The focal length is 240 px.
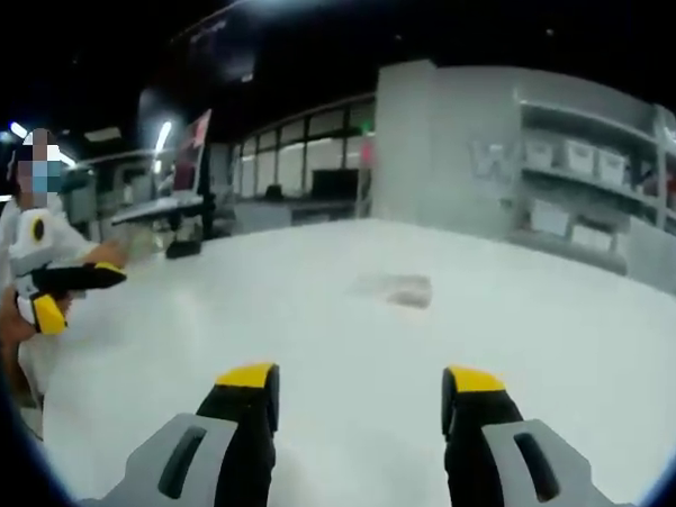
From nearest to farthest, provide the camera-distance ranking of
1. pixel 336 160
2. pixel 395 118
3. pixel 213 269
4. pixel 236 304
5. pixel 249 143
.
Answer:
pixel 236 304 < pixel 213 269 < pixel 395 118 < pixel 336 160 < pixel 249 143

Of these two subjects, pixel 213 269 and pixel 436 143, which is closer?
pixel 213 269

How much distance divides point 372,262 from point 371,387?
1.148 feet

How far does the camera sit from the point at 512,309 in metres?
0.287

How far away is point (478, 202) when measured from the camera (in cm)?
269.5

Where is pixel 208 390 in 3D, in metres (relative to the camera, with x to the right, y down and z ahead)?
(-0.111, 0.113, 0.153)

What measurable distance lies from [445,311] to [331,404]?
8.26 inches

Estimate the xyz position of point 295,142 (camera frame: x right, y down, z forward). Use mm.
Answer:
(-885, -2238, 4378)

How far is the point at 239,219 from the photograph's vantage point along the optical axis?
2.717 m

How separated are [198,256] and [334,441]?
1.736 ft

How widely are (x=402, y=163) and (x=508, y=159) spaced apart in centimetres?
157.7

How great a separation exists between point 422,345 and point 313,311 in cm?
14.0

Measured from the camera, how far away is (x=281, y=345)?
0.226m

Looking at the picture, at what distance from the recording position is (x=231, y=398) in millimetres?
73

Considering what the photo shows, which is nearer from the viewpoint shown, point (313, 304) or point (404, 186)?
point (313, 304)

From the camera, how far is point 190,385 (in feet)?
0.507

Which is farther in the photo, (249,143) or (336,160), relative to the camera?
(249,143)

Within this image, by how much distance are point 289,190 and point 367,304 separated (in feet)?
15.182

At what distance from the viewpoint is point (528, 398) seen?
0.420ft

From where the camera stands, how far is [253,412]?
7.1cm

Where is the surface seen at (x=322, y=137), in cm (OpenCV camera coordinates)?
(-31.9, -216.2, 407.4)

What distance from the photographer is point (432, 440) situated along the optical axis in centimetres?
11.6

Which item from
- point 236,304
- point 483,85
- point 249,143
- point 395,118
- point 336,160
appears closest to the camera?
point 236,304
